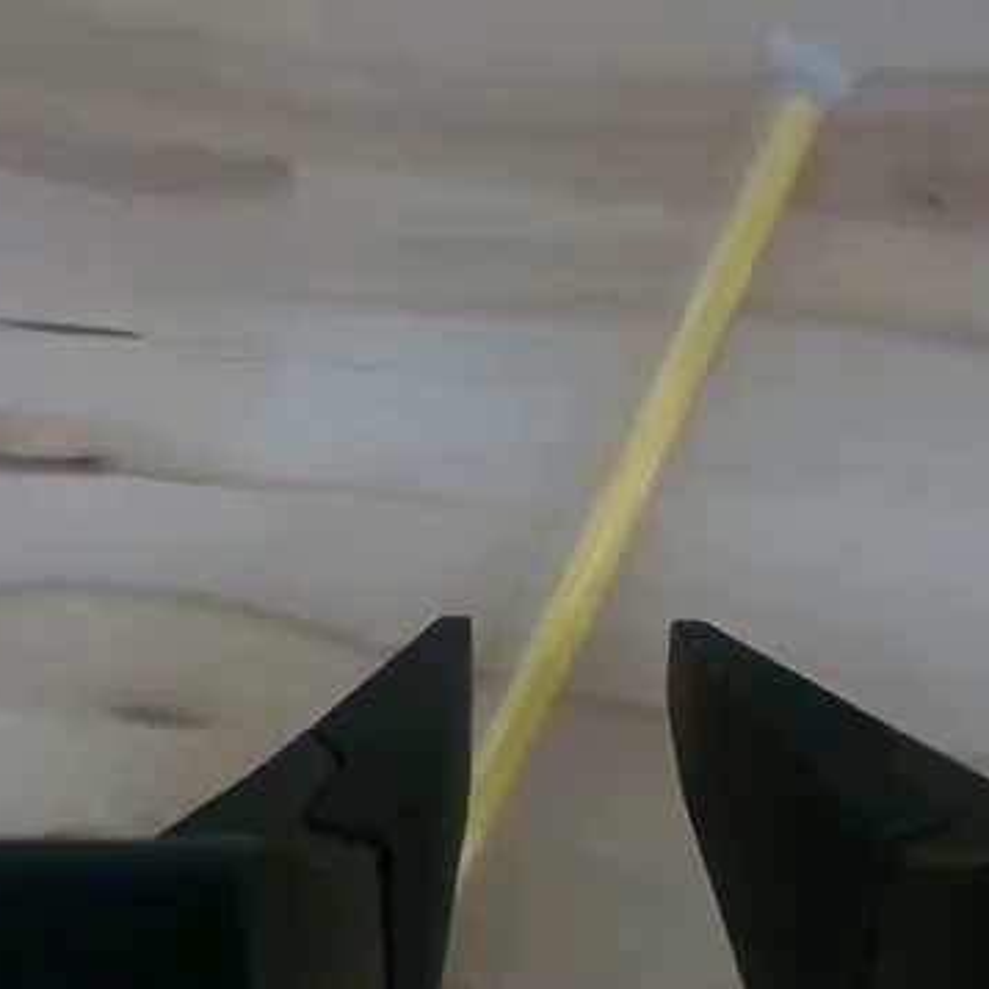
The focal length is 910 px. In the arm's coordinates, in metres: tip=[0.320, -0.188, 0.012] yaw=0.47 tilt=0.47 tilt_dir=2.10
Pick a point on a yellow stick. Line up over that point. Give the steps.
Yellow stick: at (722, 280)
Going straight down, the gripper lands at: (556, 641)
Offset right in the image ≈ 0.026 m
Offset up in the image ≈ 0.056 m
Image right, in the arm's axes = (cos(yaw), sin(yaw)) = (cos(0.47), sin(0.47)) = (0.892, 0.453)
Image up, in the arm's axes = (-sin(yaw), cos(yaw)) = (-0.453, 0.892)
Move = offset right · image right + offset up · image up = 0.026 · (0.892, 0.453) + 0.056 · (-0.453, 0.892) = (-0.002, 0.062) m
Target = tip + move = (0.320, -0.188) + (-0.002, 0.062) = (0.318, -0.126) m
Length of the move = √((-0.002)² + 0.062²) = 0.062 m
Lined up already (within 0.02 m)? 0.062 ≥ 0.02, so no
